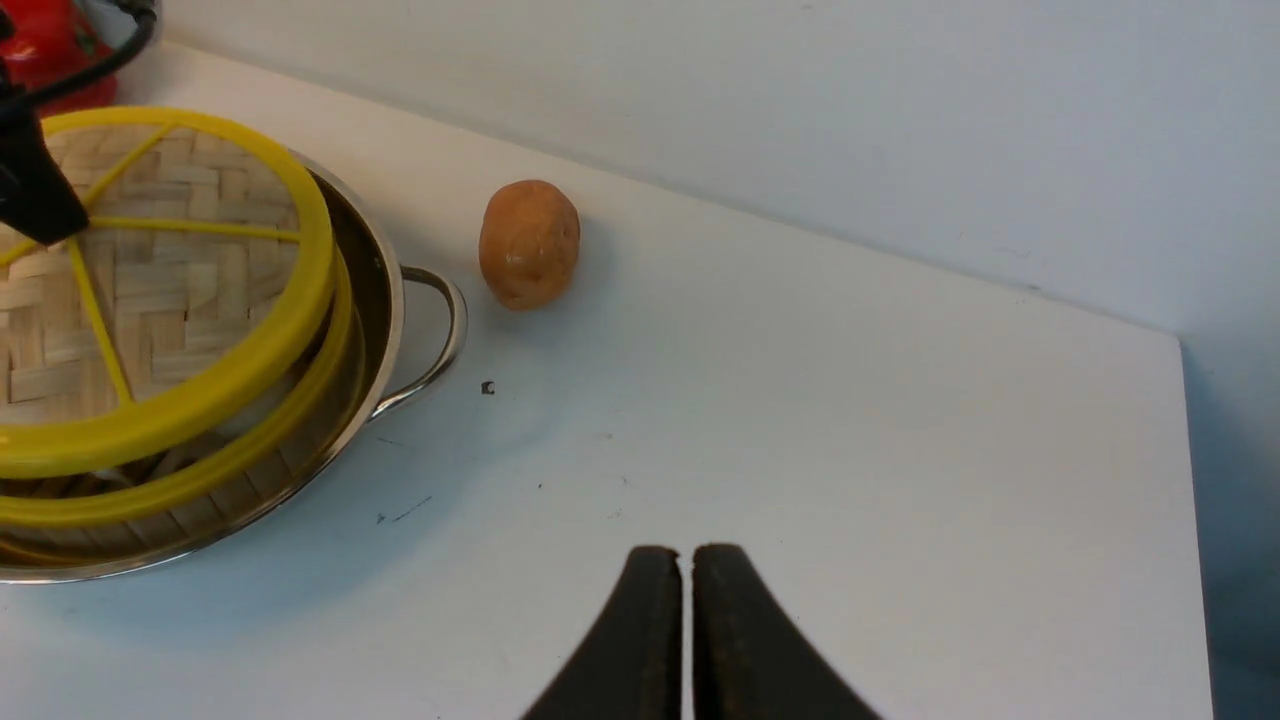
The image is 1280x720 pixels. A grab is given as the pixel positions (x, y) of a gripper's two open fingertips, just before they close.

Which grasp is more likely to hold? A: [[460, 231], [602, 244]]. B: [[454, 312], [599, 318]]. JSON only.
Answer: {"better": "A", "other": "misses"}

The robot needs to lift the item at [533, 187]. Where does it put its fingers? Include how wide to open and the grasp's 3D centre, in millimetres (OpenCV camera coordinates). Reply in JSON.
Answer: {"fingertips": [[466, 241], [594, 256]], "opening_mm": 81, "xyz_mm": [-81, -81, 574]}

